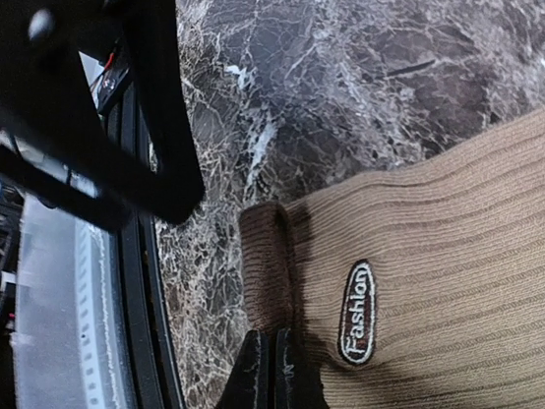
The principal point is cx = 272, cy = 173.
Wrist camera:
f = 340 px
Question: Report the 3D vector pointing from the gripper's fingertips to the oval label. Axes: x right, y up, z forward. Units: m.
Answer: (0.023, 0.006, -0.009)

Question: Using camera axes x right, y up, z forward, what displacement in m would take the gripper's fingertips to the tan sock?
Answer: (0.050, 0.034, -0.019)

